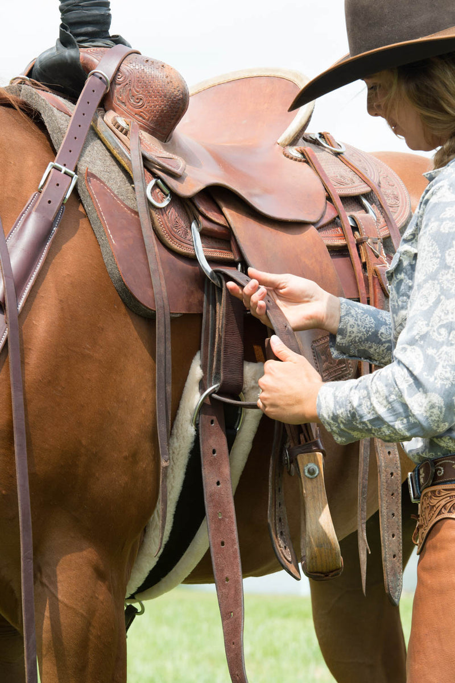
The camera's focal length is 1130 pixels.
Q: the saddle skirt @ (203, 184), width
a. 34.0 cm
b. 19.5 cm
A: a
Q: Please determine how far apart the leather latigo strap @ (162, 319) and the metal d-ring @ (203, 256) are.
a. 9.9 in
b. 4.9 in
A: b
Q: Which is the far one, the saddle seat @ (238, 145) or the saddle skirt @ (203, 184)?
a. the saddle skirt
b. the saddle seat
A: b
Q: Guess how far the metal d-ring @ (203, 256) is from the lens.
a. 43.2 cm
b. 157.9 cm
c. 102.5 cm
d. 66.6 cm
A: b
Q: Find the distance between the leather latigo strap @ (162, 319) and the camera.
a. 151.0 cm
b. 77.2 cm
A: a
